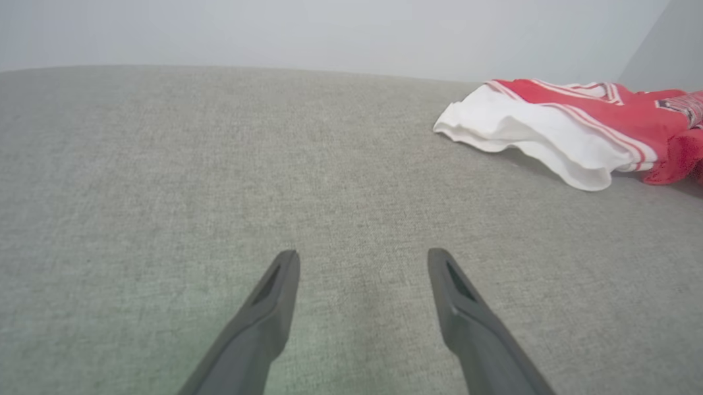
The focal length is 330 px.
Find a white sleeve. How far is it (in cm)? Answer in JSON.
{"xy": [491, 121], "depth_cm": 23.0}
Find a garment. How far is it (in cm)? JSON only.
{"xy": [593, 128], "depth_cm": 24.0}
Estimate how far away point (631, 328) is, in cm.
15.3
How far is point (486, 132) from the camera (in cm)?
22.6
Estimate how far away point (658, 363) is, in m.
0.144
